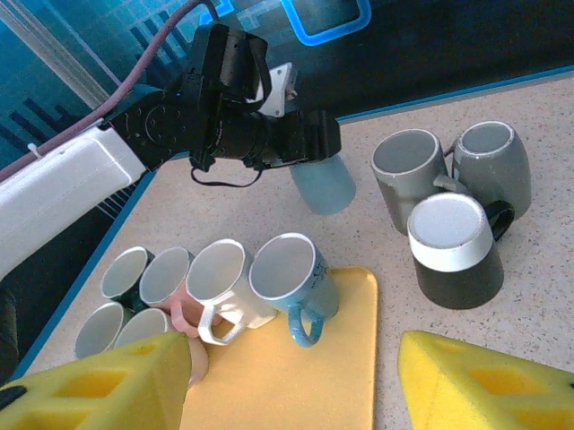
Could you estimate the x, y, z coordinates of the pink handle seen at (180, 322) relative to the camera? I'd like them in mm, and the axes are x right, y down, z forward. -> (-126, 122, 408)
